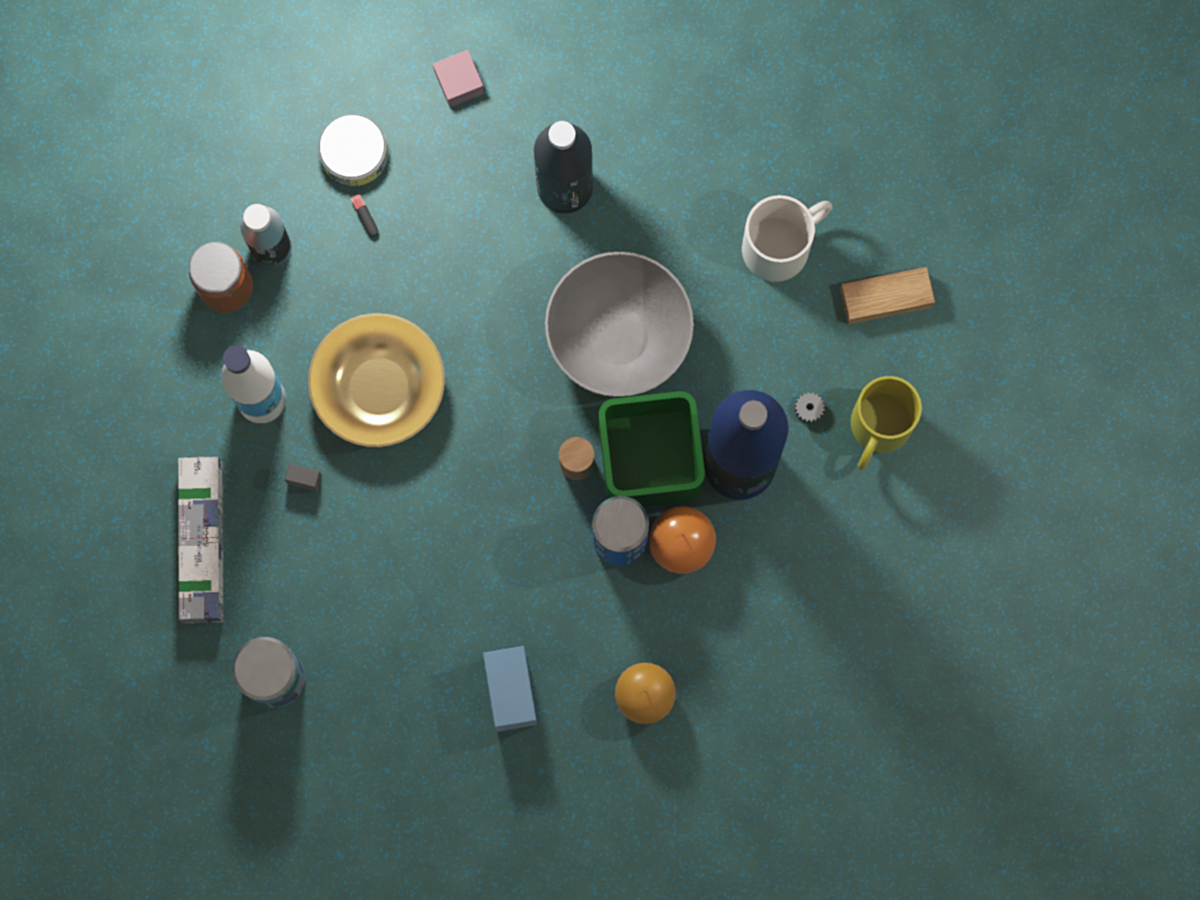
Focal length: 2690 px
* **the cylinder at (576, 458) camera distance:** 3.23 m.
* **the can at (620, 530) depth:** 3.15 m.
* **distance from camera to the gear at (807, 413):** 3.28 m.
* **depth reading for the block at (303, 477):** 3.25 m.
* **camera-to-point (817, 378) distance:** 3.31 m.
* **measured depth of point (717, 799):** 3.21 m.
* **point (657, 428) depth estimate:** 3.29 m.
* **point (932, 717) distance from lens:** 3.23 m.
